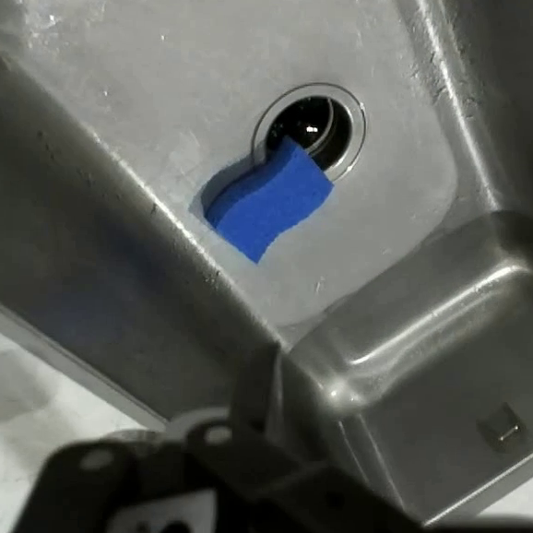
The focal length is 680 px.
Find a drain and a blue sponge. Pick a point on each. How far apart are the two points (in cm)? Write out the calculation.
Drain: at (317, 117), depth ≈ 64.3 cm
Blue sponge: at (277, 193), depth ≈ 64.3 cm
Offset in the image plane ≈ 8.2 cm
Depth offset = 64.3 - 64.3 = 0.0 cm
Straight-line distance = sqrt(offset in the image plane^2 + depth offset^2) = sqrt(8.2^2 + 0.0^2) = 8.2 cm
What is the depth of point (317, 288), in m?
0.779
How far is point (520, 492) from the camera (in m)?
0.801
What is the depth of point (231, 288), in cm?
71.2
